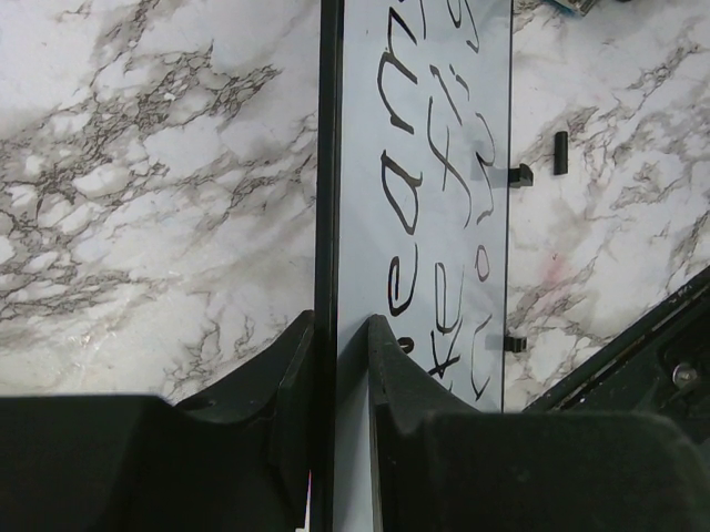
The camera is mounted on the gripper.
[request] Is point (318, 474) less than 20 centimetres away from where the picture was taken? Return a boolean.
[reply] true
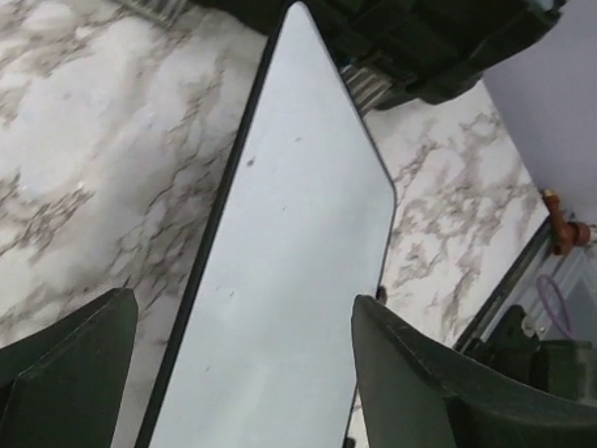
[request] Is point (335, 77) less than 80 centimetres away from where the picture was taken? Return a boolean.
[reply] true
